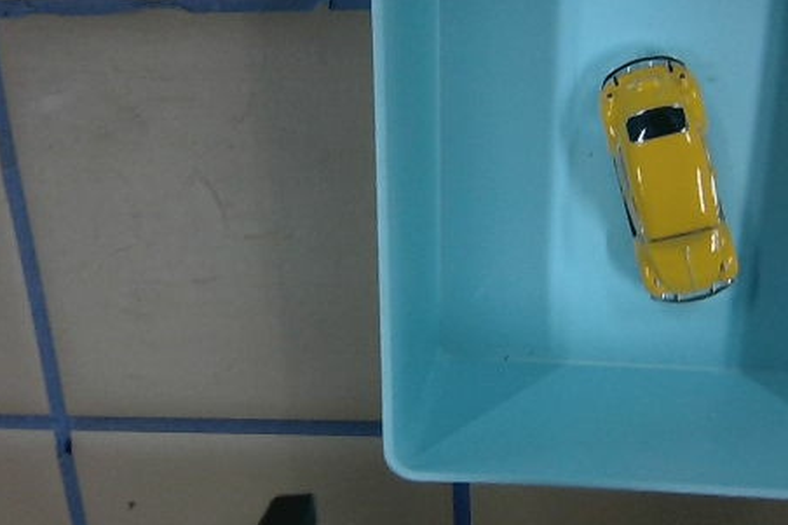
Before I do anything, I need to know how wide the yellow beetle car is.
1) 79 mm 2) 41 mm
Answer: 2
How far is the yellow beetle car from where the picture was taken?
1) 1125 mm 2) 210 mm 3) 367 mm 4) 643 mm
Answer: 3
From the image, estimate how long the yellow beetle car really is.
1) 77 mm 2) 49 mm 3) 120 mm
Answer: 3
